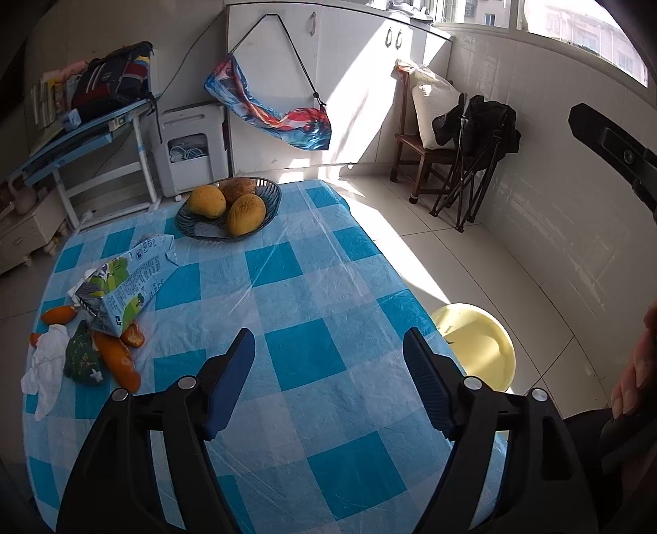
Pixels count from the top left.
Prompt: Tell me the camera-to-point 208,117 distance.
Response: 88.0 centimetres

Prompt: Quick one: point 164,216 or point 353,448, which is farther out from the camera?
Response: point 164,216

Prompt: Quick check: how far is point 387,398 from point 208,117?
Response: 118.0 centimetres

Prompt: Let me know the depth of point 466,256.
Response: 96.6 centimetres

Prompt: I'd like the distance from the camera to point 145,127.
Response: 81.3 centimetres

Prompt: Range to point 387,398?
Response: 17.4 centimetres

